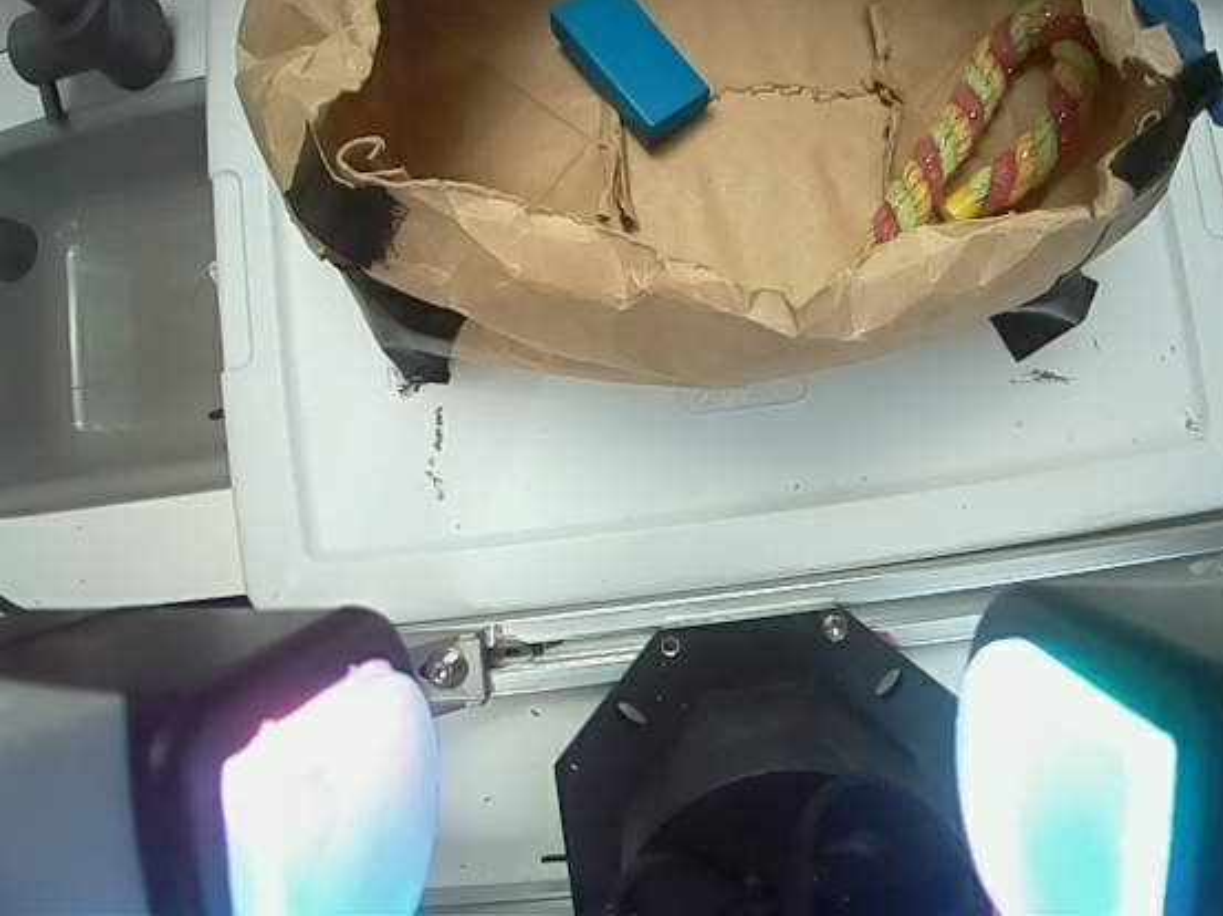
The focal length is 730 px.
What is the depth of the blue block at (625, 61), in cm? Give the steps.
Real size ≈ 3.2 cm
Edge pixels: (596, 86), (660, 32)
Size in the image = √((660 − 596)² + (86 − 32)²) = 84 px
Depth = focal length × real size / size in the image = 730 × 3.2 / 84 = 27.8 cm
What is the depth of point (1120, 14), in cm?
18.0
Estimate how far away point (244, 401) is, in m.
0.290
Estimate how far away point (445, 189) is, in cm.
15.8
